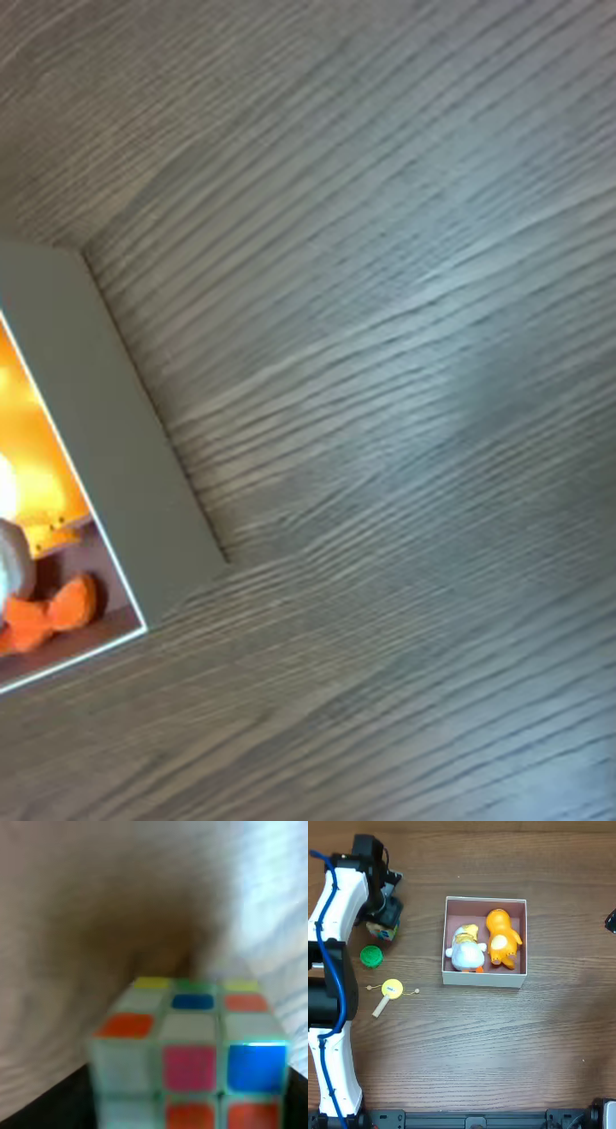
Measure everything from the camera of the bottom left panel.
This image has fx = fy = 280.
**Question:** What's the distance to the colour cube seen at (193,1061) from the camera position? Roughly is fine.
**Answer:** 3 inches

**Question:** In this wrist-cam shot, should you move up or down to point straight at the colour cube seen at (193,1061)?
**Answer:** up

